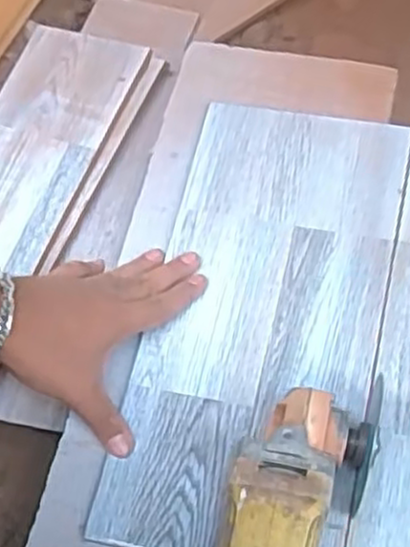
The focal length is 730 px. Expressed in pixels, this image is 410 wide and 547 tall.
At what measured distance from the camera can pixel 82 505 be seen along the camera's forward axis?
515mm

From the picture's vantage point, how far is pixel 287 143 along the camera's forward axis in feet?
2.174

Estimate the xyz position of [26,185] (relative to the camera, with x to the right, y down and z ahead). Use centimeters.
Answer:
(-16.4, -7.7, 70.6)

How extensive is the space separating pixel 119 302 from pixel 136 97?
0.266m

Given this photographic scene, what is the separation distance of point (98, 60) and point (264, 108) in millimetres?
181

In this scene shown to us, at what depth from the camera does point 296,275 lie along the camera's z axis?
590 mm

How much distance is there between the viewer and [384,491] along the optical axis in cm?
49.1

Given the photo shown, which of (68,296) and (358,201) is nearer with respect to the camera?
(68,296)

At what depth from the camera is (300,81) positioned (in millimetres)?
702

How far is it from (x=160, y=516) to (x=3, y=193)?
35.3cm

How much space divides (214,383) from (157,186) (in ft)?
0.648

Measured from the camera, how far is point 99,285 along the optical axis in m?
0.574

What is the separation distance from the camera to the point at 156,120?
723 millimetres

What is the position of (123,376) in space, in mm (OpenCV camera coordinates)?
(-63, 81, 569)

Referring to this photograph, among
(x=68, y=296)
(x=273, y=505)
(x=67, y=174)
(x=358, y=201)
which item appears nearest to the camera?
(x=273, y=505)

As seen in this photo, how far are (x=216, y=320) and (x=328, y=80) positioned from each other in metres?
0.261

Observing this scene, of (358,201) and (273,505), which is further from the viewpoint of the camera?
(358,201)

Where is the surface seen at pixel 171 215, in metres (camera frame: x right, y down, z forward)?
(-0.028, -0.046, 0.640)

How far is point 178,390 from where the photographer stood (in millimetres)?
551

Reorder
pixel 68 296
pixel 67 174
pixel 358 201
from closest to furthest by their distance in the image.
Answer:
1. pixel 68 296
2. pixel 358 201
3. pixel 67 174

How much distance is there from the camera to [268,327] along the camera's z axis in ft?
1.867

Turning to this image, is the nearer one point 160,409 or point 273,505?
point 273,505

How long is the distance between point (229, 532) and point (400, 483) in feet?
0.456
